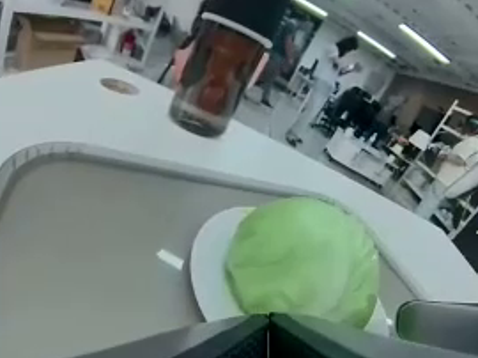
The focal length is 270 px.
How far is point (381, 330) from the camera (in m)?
0.19
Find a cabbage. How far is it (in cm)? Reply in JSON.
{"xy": [303, 263], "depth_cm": 12.5}
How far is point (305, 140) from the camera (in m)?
4.00
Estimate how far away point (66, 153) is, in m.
0.18
